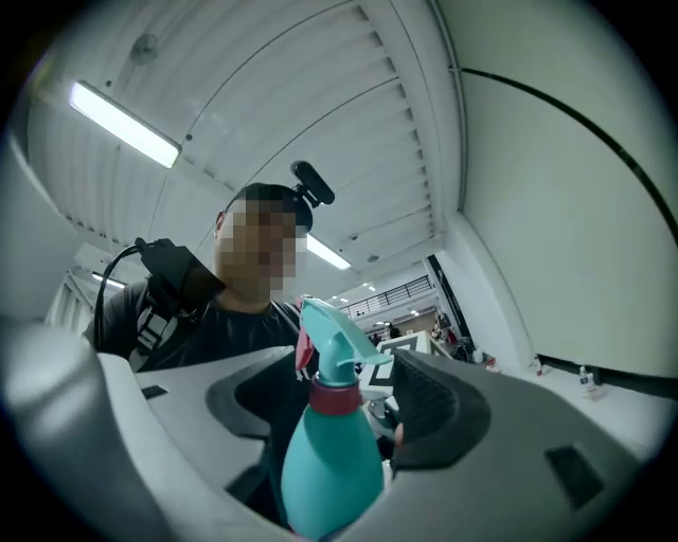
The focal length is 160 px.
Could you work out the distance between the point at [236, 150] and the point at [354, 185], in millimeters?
1250 mm
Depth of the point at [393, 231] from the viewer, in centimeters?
256.8 cm
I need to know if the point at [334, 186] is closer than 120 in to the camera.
Yes
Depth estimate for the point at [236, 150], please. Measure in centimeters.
105.7 cm
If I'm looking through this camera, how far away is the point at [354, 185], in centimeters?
169.4 cm
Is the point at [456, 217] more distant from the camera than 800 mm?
Yes
